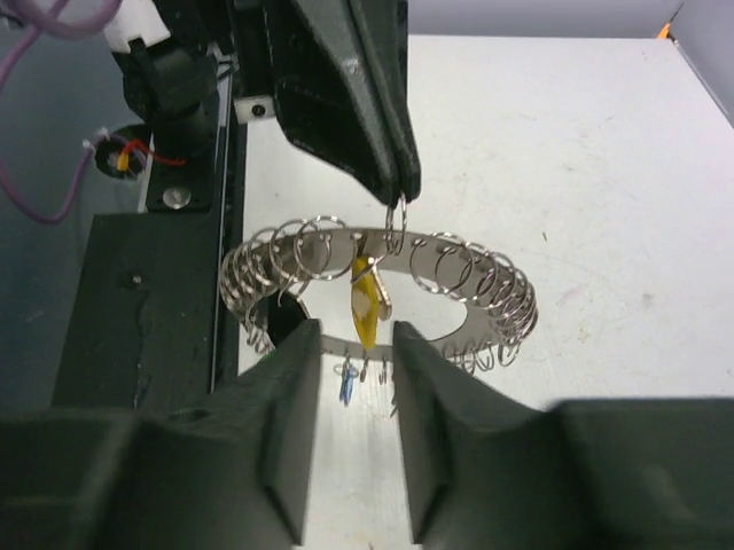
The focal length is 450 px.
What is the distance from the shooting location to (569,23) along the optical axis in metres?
0.766

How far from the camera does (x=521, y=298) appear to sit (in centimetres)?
18.0

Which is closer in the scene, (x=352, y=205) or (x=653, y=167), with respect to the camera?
(x=352, y=205)

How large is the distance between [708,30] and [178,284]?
34.55 inches

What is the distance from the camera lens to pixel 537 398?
42.9 centimetres

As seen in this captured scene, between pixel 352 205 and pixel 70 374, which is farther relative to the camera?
pixel 352 205

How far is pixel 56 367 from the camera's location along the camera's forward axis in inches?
15.89

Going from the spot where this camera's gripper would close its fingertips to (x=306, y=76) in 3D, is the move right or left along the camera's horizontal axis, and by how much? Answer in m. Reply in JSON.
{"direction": "left", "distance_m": 0.020}

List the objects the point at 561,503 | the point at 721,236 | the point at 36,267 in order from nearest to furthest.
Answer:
the point at 561,503 < the point at 36,267 < the point at 721,236

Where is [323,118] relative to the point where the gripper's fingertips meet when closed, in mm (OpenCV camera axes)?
(-13, -81, 32)

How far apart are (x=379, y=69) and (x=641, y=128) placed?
2.124 feet

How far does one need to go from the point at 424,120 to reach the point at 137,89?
35.1 cm

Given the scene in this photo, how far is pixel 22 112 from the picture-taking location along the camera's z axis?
552 millimetres

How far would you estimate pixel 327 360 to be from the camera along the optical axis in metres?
0.430

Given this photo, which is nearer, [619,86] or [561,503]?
[561,503]

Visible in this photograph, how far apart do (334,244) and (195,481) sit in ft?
0.389

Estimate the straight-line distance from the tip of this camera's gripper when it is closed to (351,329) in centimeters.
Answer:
30.1

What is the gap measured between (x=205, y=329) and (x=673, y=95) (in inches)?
29.72

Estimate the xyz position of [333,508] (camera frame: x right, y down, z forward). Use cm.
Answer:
(-2.6, 19.2, 36.6)

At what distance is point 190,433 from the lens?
41 mm

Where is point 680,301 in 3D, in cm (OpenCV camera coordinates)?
(35.3, 3.2, 49.9)

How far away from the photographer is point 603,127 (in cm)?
63.7

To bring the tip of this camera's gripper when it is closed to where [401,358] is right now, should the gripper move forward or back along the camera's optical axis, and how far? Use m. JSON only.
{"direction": "back", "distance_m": 0.038}

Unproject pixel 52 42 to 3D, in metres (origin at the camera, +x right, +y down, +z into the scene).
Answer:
(-0.435, -0.322, 0.622)

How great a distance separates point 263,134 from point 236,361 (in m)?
0.301

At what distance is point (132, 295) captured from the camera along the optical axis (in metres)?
0.444

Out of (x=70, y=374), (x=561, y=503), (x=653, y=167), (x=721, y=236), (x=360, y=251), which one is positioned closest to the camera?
(x=561, y=503)
